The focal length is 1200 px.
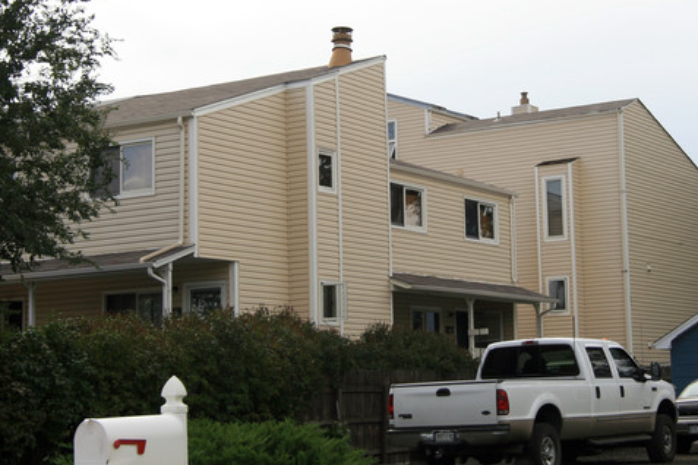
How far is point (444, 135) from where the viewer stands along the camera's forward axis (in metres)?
40.1

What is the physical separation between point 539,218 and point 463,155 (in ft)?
12.9

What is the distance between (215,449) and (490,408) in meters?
8.70

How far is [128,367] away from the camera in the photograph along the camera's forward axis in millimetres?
15214

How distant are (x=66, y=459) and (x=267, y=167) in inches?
683

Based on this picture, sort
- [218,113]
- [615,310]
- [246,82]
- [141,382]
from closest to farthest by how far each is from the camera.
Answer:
1. [141,382]
2. [218,113]
3. [246,82]
4. [615,310]

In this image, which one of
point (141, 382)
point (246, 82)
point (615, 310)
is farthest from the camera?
point (615, 310)

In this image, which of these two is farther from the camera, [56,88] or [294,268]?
[294,268]

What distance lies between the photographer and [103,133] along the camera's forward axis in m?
19.1

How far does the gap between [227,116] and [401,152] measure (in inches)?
679

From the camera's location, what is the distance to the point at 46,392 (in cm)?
1419

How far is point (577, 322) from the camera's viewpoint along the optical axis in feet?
119

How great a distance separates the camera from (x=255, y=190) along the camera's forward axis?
2511cm

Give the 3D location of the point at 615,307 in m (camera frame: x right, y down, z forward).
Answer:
(8.05, 2.28, 36.19)

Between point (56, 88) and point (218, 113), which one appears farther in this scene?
point (218, 113)

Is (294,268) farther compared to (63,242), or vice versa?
(294,268)

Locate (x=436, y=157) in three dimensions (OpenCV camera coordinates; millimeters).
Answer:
(2964, -2543, 40291)

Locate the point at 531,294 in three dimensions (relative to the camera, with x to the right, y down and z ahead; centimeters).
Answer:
(497, 169, 3255)

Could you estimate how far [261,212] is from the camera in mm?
25217

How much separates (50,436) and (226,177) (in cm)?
1072

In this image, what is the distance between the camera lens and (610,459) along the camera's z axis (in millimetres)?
20664

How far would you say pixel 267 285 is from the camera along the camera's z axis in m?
25.1

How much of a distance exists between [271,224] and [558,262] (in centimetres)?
1390
